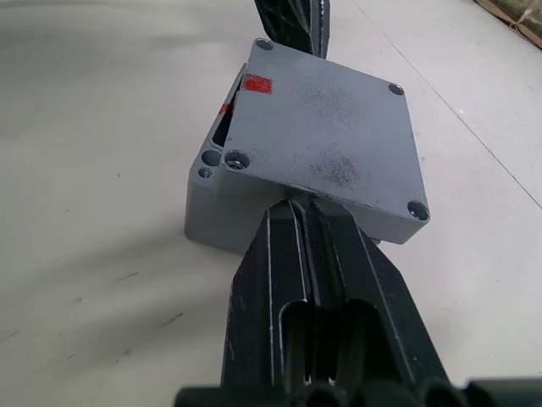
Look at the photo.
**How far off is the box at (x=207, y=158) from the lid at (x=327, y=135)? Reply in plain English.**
The real-world distance between the lid at (x=327, y=135) and the box at (x=207, y=158) is approximately 41 millimeters.

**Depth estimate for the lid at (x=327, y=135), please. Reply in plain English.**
The camera sees the lid at (x=327, y=135) at a depth of 114 millimeters.

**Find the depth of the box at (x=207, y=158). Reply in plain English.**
The depth at the box at (x=207, y=158) is 110 millimeters.

